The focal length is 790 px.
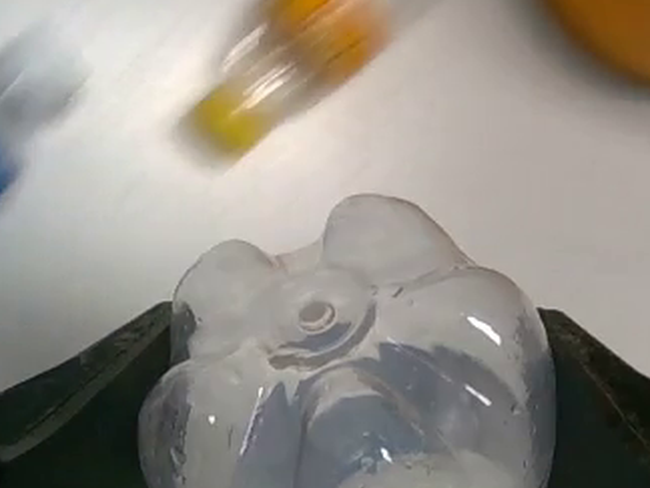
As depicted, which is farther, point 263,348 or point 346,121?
point 346,121

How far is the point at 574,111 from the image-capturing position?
0.45m

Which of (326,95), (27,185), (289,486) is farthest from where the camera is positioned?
(326,95)

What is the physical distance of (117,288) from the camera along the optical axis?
38.6 cm

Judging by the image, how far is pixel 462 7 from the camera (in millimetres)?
428

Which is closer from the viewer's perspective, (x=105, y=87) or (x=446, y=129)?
(x=105, y=87)

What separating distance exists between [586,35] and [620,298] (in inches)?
6.33

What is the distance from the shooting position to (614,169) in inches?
18.28

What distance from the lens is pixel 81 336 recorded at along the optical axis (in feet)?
1.26

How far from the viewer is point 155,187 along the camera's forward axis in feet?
1.27

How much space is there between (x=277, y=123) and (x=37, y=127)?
11.3 cm

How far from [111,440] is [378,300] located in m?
0.04

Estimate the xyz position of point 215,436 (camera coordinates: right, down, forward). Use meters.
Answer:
(-0.016, 0.028, 0.117)

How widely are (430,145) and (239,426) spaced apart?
0.33 metres

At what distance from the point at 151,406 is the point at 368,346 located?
0.04 metres

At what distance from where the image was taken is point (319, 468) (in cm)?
11.2

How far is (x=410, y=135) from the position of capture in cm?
42.4

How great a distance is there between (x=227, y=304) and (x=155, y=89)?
0.888 feet

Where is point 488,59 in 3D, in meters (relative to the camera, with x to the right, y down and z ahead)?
(0.092, -0.103, 0.435)

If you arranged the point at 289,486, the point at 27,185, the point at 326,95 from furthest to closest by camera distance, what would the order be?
1. the point at 326,95
2. the point at 27,185
3. the point at 289,486

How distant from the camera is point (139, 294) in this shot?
389 millimetres

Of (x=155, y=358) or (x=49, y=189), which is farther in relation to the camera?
(x=49, y=189)

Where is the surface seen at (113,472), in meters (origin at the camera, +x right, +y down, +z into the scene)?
(-0.029, 0.031, 0.110)
